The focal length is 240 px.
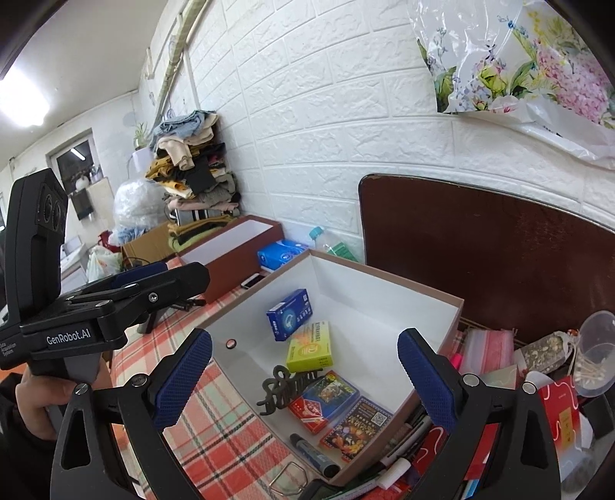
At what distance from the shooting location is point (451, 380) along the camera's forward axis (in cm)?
6.6

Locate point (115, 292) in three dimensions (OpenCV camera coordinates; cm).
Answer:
(-8.8, 1.4, 8.2)

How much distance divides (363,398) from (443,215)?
0.912ft

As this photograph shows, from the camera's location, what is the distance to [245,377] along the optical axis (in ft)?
1.199

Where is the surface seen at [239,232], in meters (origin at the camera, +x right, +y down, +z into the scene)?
(-0.221, -0.099, 0.757)

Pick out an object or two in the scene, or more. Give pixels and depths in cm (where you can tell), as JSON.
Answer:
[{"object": "red packet", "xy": [561, 412]}, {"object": "blue marker", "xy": [313, 454], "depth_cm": 17.6}, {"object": "plastic cup", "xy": [598, 354]}]

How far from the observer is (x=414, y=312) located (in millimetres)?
325

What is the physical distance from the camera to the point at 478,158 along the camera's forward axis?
228 millimetres

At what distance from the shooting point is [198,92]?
631 mm

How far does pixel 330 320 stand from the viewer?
441mm

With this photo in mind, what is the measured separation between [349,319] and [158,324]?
0.502 metres

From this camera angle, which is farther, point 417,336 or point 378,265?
point 378,265

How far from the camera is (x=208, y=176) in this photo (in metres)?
0.645

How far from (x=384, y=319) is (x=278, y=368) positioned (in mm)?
198

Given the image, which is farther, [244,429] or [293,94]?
[293,94]

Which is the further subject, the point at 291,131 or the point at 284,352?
the point at 291,131

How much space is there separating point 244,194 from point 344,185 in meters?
0.425

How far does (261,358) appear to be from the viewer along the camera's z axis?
397mm
